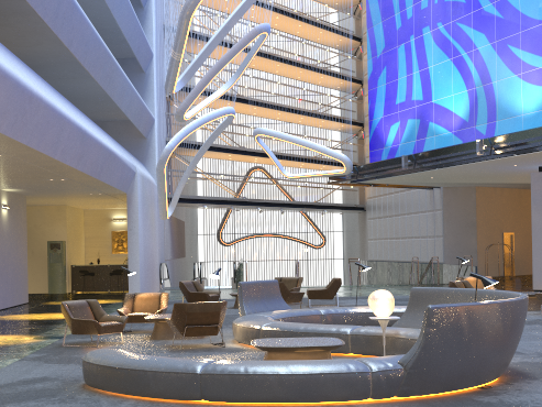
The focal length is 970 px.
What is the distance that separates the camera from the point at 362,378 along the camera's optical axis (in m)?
9.88

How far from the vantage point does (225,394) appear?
9885mm

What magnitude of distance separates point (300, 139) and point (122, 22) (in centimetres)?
1011

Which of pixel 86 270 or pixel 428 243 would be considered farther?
pixel 428 243

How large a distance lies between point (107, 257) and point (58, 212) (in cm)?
487

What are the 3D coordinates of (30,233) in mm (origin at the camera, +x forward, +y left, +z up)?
(37969, 9493, -1189)

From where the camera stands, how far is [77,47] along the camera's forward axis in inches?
854

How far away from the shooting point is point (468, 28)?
110 ft

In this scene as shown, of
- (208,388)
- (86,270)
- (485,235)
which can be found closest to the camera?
(208,388)

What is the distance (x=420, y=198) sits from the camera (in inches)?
1922

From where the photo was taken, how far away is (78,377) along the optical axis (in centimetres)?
1227

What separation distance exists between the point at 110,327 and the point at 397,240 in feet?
124

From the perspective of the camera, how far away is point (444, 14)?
3507 cm

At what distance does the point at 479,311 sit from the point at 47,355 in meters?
7.36

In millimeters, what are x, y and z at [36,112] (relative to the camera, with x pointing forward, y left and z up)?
(16318, 3950, 1529)

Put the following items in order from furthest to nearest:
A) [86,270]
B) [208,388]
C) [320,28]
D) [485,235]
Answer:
[320,28]
[485,235]
[86,270]
[208,388]

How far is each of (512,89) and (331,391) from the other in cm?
2293

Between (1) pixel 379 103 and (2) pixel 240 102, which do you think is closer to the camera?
(1) pixel 379 103

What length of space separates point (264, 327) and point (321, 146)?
75.3 ft

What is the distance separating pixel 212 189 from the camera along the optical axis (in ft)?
152

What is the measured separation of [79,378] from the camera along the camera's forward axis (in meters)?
12.2

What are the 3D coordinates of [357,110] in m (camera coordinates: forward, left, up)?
(59.66, -5.23, 5.61)
